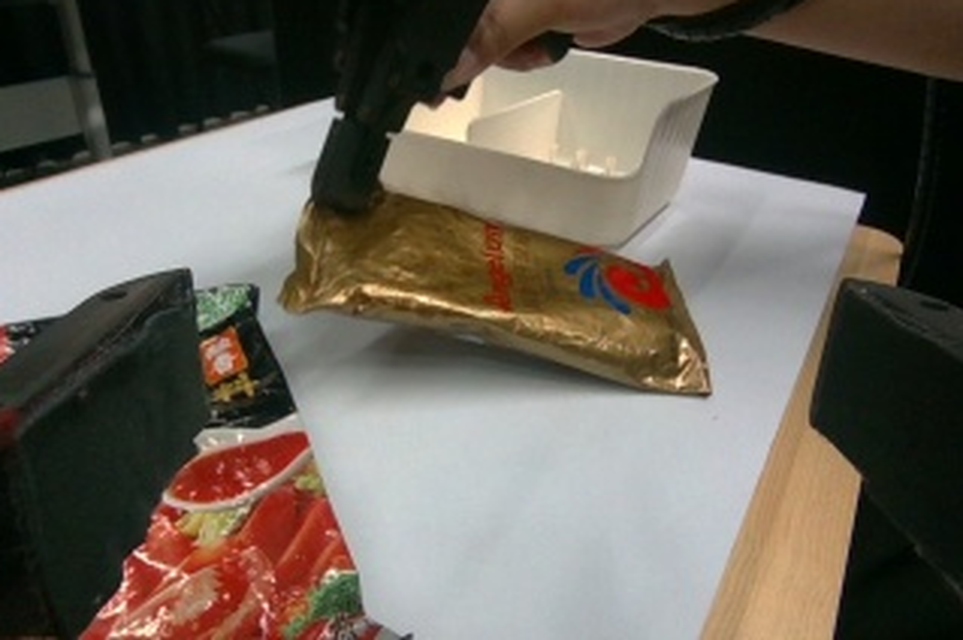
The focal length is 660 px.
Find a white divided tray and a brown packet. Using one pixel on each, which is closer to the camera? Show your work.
White divided tray: at (587, 107), depth ≈ 50.1 cm
Brown packet: at (409, 264), depth ≈ 29.1 cm
Depths: 29.1 < 50.1
Closer: brown packet
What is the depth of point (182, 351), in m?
0.085
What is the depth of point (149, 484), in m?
0.077
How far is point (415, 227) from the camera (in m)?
0.309
